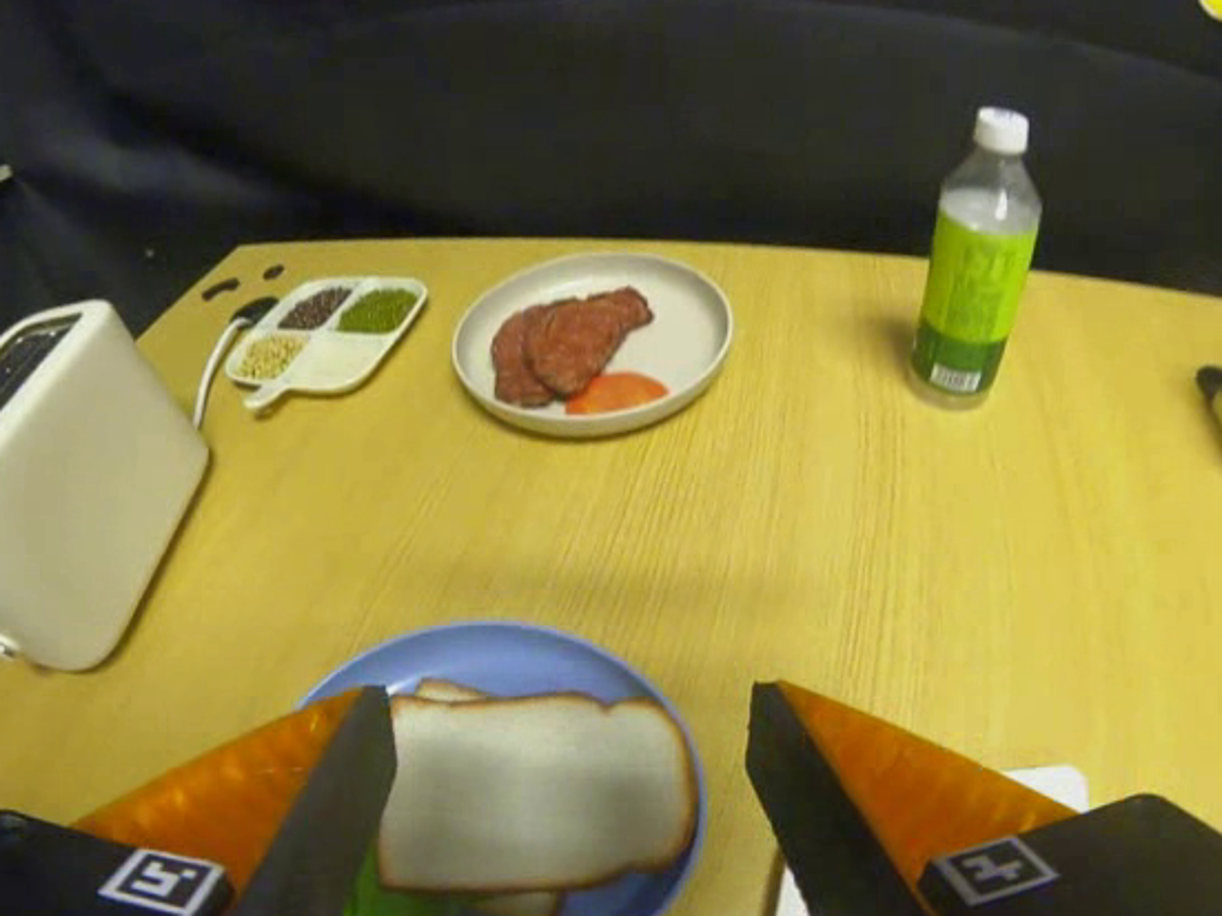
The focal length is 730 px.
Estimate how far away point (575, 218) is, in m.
0.70
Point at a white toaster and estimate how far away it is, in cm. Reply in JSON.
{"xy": [29, 497], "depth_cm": 30.5}
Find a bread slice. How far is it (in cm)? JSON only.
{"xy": [542, 790], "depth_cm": 26.3}
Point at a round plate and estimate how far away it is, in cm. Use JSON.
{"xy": [679, 347], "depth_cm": 51.8}
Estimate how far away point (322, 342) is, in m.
0.56
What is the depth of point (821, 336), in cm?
51.2
